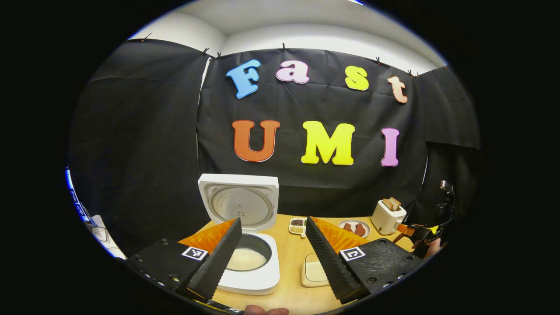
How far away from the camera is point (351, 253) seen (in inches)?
2.36

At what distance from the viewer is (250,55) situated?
76.4 centimetres

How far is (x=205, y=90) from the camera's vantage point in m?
0.813

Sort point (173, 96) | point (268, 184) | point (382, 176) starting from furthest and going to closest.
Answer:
point (382, 176)
point (173, 96)
point (268, 184)

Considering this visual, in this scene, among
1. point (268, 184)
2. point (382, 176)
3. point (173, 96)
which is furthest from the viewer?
point (382, 176)

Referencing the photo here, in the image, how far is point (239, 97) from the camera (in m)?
0.817

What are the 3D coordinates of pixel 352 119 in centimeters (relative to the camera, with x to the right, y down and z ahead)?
(46.1, -27.9, 75.0)

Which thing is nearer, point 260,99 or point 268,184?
point 268,184

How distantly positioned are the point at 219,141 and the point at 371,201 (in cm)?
111.9

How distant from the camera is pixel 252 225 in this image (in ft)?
1.326

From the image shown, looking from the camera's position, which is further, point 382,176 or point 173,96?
point 382,176

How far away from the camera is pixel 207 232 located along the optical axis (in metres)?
0.099

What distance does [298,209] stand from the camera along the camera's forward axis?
83.9 centimetres

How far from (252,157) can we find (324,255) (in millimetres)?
806

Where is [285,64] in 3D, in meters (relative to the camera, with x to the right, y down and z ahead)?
(0.046, -0.740, 0.746)

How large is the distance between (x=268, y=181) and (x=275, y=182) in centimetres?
1.8

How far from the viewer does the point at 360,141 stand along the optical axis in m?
0.764

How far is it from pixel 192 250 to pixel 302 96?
2.977 ft

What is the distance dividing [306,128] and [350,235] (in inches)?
30.41

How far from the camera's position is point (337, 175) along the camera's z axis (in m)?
0.803

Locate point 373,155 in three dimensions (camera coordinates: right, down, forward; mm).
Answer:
(612, -26, 748)

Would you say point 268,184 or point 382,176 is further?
point 382,176

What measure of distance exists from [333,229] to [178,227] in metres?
1.006
